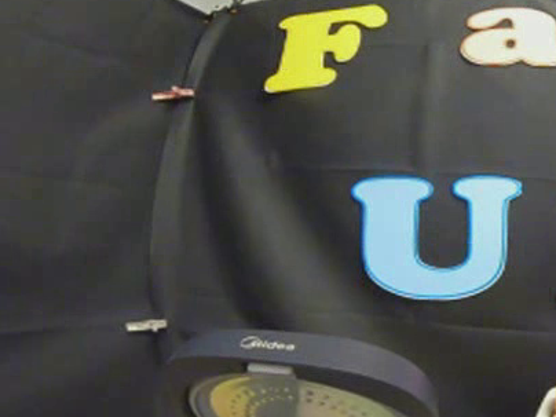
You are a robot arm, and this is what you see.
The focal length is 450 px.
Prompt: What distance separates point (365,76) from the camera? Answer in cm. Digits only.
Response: 92.7

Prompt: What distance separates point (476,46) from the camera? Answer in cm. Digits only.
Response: 80.6

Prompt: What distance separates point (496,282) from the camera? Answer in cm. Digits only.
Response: 74.2

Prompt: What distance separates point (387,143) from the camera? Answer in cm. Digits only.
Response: 88.4

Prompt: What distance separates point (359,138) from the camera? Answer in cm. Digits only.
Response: 91.6

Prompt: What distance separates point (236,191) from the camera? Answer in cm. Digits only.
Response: 105.2

